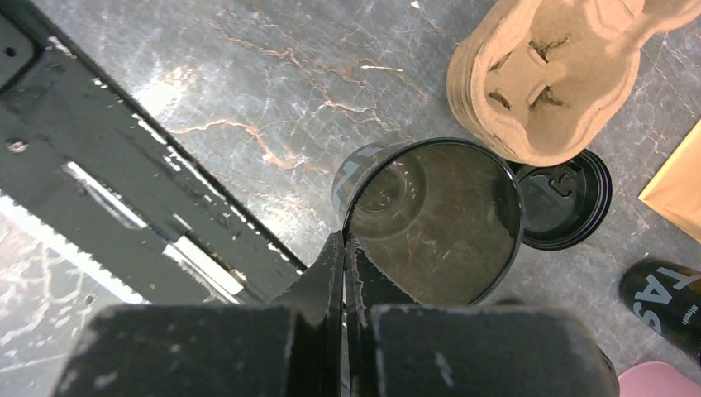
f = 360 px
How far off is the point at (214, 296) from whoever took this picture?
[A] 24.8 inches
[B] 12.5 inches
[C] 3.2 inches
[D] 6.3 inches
[B] 12.5 inches
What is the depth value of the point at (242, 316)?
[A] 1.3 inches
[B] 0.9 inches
[A] 1.3 inches
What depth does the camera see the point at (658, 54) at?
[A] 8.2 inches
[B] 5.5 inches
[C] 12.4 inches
[C] 12.4 inches
